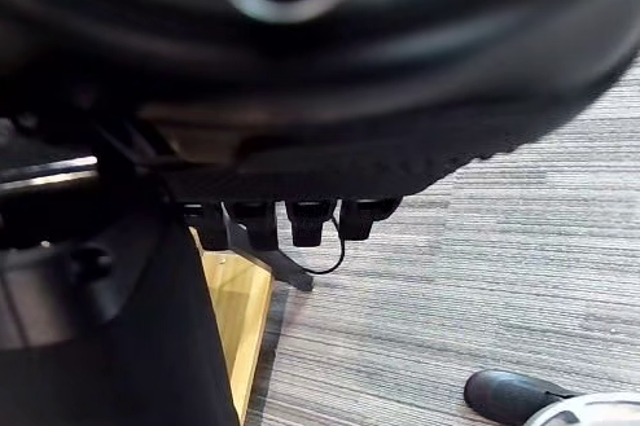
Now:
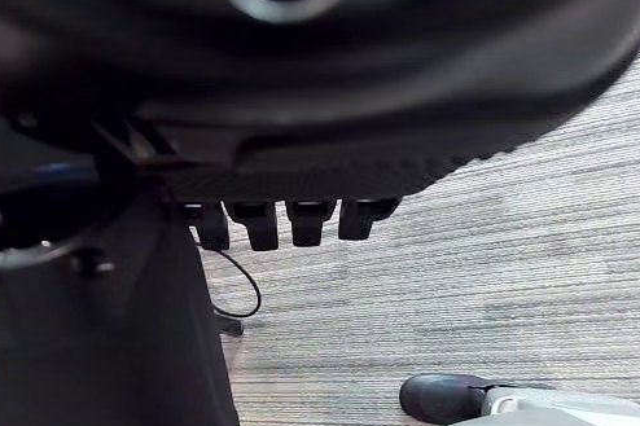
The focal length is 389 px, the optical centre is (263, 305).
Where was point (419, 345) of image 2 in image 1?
[499, 339]
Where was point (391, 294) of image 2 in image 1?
[483, 281]
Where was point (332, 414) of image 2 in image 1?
[387, 389]
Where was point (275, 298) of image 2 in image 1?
[353, 261]
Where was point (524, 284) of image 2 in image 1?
[634, 299]
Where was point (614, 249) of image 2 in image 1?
out of view
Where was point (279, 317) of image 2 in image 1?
[353, 282]
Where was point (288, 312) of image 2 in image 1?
[364, 278]
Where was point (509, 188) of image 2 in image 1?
out of view
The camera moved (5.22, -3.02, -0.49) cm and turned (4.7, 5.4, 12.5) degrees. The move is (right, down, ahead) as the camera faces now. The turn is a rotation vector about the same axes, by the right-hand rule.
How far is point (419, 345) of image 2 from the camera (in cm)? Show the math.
Same point in image 1: (499, 339)
Lens distortion: small
Corrected for the turn = (499, 339) rotated by (-4.7, -5.4, -12.5) degrees = (458, 323)
Shift in x = 458 - 419 = 39 px
Pixels from centre = 458 - 263 = 195 px
Depth = (focal length * move right - pixels from centre * move ahead) / shift = (389 * 5.22 - 195 * (-0.49)) / 39 = (2030.58 - (-95.55)) / 39 = 2126.13 / 39 = 54.5 cm
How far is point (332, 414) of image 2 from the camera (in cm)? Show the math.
Same point in image 1: (387, 389)
Lens distortion: small
Corrected for the turn = (387, 389) rotated by (-4.7, -5.4, -12.5) degrees = (368, 395)
Shift in x = 368 - 332 = 36 px
Pixels from centre = 368 - 263 = 105 px
Depth = (focal length * move right - pixels from centre * move ahead) / shift = (389 * 5.22 - 105 * (-0.49)) / 36 = (2030.58 - (-51.45)) / 36 = 2082.03 / 36 = 57.8 cm
